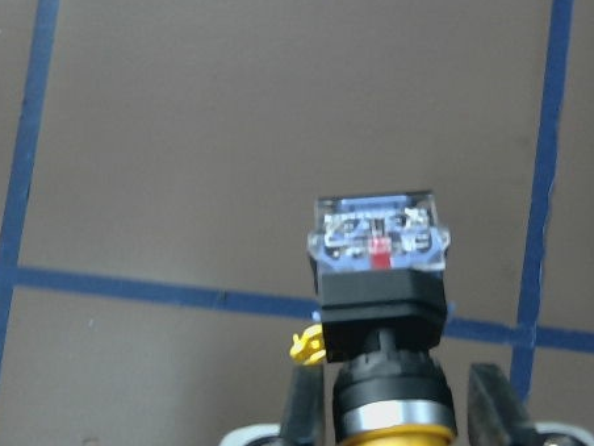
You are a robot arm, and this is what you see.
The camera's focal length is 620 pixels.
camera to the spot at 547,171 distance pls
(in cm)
The spot at 547,171 sits about 27cm away.

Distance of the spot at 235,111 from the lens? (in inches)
Depth: 11in.

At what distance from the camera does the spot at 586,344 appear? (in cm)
It's 26cm away.

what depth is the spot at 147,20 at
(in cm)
The spot at 147,20 sits about 30cm away.

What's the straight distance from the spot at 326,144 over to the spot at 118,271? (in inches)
Roughly 4in in a straight line.

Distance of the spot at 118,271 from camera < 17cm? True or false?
False

